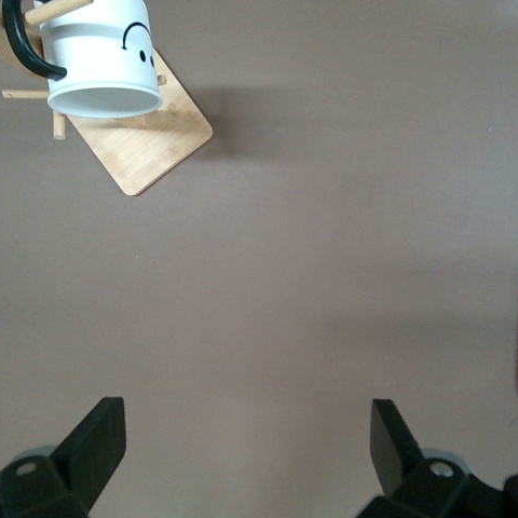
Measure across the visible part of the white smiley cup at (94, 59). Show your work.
True span ≈ 10.0 cm
Endpoints: (18, 59), (152, 59)
Span in the image = 152 − 18 = 134 px
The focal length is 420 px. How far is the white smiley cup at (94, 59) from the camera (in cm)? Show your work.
Distance from the camera = focal length × true span / span in the image = 420 × 10.0 / 134 = 31.3 cm
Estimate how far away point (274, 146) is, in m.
0.607
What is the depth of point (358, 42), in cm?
58.4
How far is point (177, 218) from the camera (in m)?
0.625
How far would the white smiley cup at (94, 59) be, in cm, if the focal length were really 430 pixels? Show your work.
Distance from the camera = focal length × true span / span in the image = 430 × 10.0 / 134 = 32.1 cm
